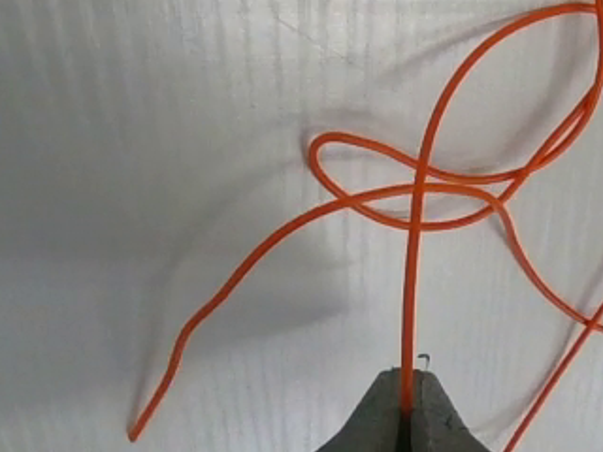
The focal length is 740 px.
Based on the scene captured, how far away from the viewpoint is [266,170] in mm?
150

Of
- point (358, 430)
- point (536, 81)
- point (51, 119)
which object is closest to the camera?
point (358, 430)

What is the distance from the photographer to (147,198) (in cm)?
14.6

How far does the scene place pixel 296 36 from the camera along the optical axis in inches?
5.64

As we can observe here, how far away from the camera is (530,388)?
0.619ft

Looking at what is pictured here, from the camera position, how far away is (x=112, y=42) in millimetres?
136

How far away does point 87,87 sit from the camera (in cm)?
13.7

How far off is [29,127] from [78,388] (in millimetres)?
53

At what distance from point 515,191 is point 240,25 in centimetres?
7.1

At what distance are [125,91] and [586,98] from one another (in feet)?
0.320

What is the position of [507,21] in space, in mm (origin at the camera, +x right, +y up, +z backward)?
(43, 42, -153)

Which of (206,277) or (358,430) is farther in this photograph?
(206,277)

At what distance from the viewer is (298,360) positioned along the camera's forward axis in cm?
16.6

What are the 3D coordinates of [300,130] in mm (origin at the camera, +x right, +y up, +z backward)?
(0, 18, -149)

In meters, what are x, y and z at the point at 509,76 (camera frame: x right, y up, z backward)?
(0.045, 0.032, -0.157)

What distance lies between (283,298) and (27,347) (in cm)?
5.1

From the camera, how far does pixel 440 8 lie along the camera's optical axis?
14.8 centimetres

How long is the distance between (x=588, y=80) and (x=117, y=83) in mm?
99

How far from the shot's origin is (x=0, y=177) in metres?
0.139

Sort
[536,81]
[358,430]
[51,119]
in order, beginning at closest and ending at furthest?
1. [358,430]
2. [51,119]
3. [536,81]
